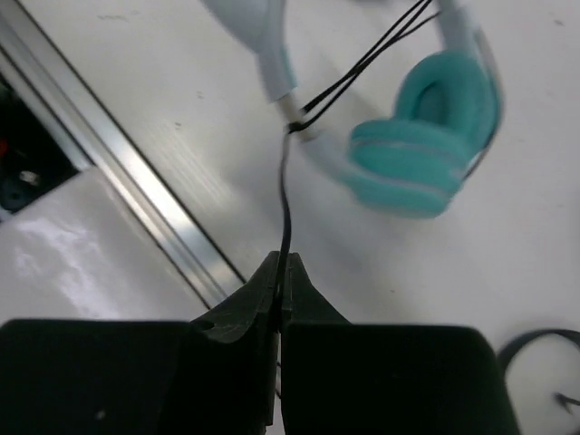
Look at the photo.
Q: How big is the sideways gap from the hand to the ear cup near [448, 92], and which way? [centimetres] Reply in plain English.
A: In the left-right direction, the ear cup near [448, 92] is displaced from the claw by 11.2 centimeters right.
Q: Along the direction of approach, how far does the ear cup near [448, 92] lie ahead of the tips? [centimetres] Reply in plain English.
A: The forward offset of the ear cup near [448, 92] from the gripper's fingertips along the gripper's pointing direction is 14.8 centimeters.
